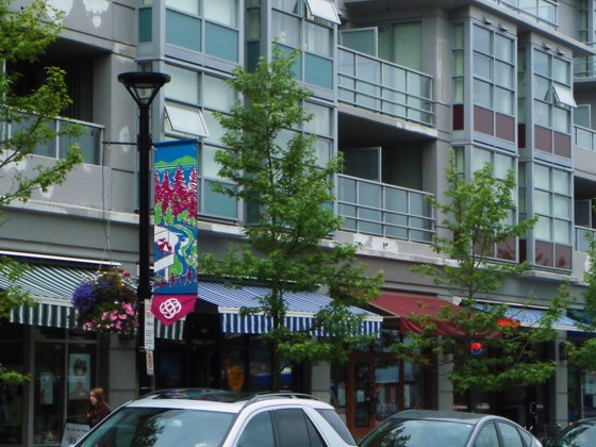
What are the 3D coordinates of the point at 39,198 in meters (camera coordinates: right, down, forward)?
(-4.33, -0.42, 22.27)

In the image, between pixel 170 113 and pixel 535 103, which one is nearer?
pixel 170 113

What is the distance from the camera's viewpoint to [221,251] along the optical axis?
25790mm

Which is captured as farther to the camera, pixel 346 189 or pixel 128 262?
pixel 346 189

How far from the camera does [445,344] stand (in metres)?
28.2

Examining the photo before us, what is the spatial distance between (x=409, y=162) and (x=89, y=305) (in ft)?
53.4

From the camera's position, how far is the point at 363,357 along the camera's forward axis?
3163 cm

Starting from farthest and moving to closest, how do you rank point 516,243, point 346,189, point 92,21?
1. point 516,243
2. point 346,189
3. point 92,21

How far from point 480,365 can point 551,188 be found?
12.0 metres

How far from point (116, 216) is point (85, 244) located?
2.97 feet

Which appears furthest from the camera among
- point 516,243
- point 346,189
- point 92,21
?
point 516,243

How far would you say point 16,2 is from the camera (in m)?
22.6

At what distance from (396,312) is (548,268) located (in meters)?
10.2

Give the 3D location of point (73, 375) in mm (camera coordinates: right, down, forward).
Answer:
(-3999, 2707, 23669)

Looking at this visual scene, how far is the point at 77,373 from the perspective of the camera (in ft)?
77.9

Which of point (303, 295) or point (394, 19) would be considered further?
point (394, 19)

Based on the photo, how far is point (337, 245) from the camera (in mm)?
22429

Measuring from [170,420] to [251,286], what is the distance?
10.0 m

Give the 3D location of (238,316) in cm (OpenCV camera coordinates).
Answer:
(-100, 158, 2247)

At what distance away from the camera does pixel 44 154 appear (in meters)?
22.9

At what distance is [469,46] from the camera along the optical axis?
112 ft

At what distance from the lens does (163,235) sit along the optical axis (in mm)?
18593

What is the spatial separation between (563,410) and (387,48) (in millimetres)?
12455
